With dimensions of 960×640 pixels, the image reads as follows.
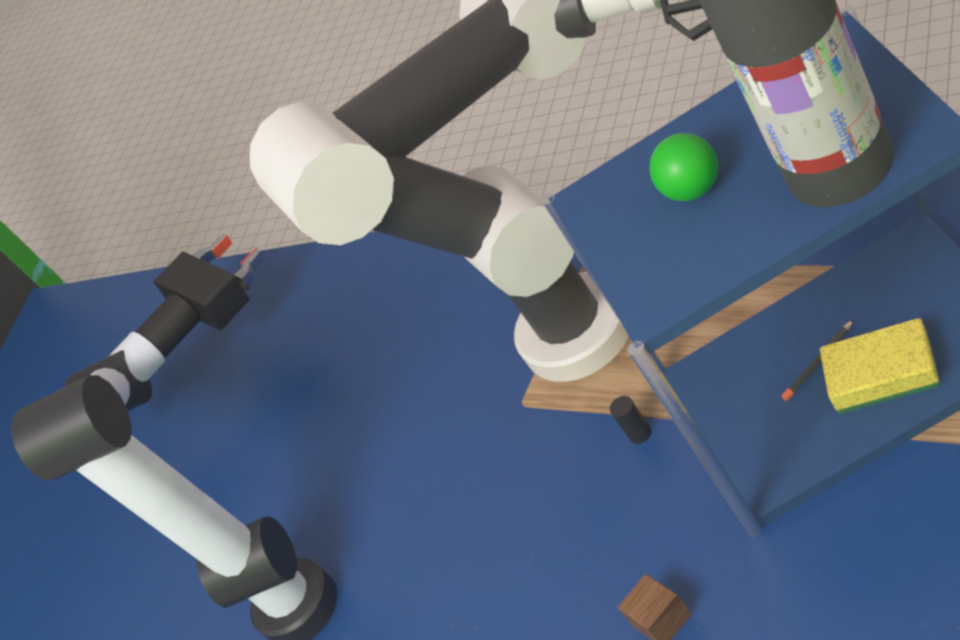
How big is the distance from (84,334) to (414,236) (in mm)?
859

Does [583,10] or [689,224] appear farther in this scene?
[583,10]

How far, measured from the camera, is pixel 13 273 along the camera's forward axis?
218.9 cm

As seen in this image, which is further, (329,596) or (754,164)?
(329,596)

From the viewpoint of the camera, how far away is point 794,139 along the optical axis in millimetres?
1083

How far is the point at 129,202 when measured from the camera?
3656 millimetres

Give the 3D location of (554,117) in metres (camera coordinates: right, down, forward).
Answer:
(0.158, -0.431, 3.035)

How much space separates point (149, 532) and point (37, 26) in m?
3.318

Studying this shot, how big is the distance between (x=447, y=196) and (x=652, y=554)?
396mm

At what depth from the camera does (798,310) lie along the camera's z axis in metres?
1.445

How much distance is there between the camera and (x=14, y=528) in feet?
6.103

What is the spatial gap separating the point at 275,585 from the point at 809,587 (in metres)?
0.531

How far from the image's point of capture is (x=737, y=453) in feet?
4.496

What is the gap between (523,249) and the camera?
4.669 feet

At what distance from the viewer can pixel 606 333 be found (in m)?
1.523

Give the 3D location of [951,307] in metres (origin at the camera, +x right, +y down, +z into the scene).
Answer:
(0.449, -0.012, 1.359)

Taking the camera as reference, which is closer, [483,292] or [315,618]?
[315,618]
